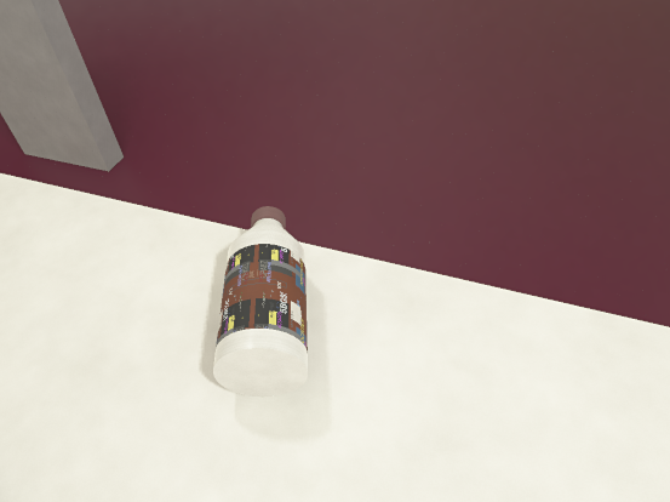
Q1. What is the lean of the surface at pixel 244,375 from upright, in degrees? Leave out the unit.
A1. 0

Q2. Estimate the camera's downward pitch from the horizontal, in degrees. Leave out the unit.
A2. 46

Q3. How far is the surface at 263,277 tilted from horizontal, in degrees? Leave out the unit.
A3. 7

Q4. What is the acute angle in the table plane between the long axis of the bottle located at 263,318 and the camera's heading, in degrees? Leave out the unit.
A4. 1

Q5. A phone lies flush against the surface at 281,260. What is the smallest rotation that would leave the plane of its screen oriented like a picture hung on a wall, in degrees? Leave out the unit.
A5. 59

